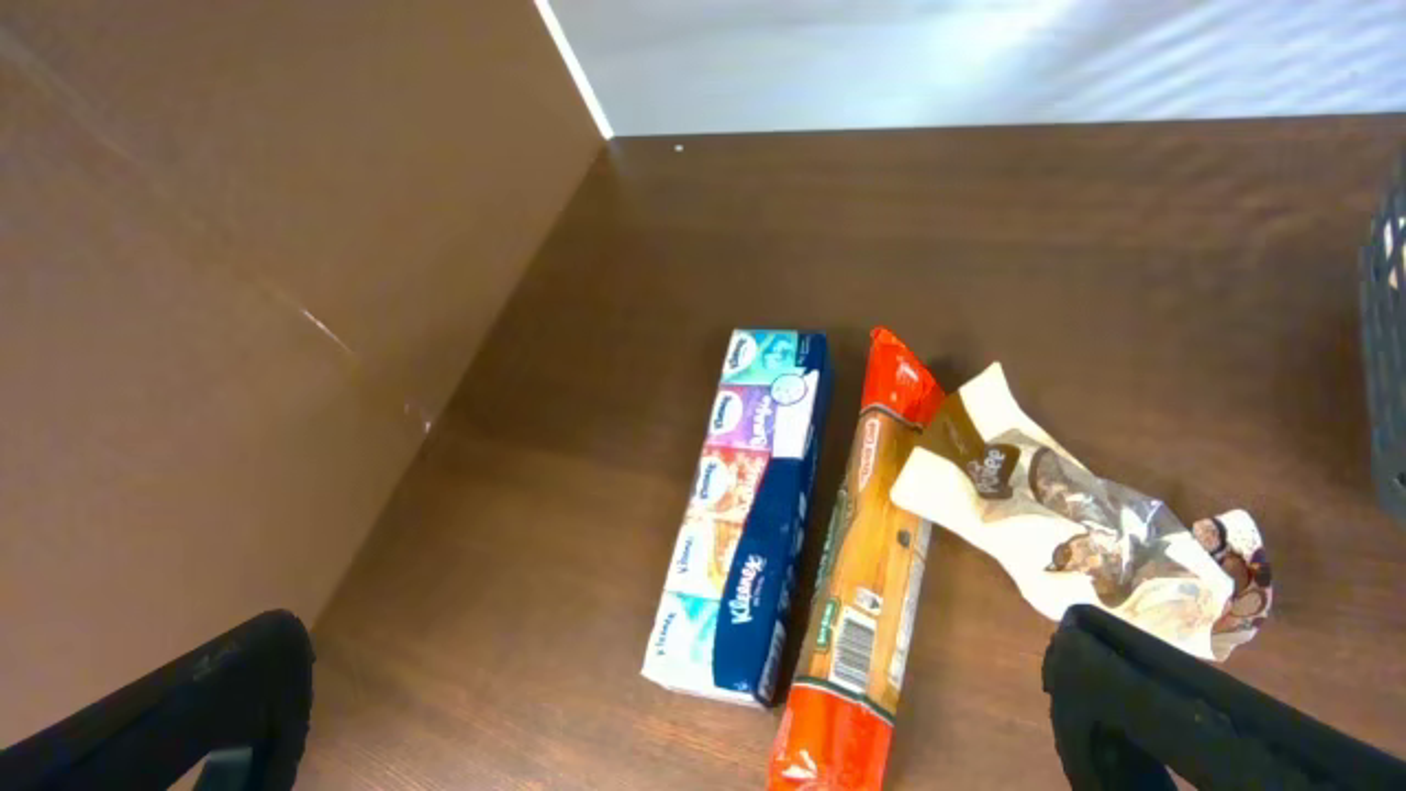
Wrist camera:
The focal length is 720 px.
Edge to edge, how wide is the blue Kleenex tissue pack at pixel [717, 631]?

7.7cm, roughly.

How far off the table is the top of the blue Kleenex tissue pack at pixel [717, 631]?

It reaches 5.4cm.

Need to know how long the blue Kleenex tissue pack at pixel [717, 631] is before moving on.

It's 26.6cm long.

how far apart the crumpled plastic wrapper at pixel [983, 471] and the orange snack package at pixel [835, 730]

About 18.3cm, straight-line.

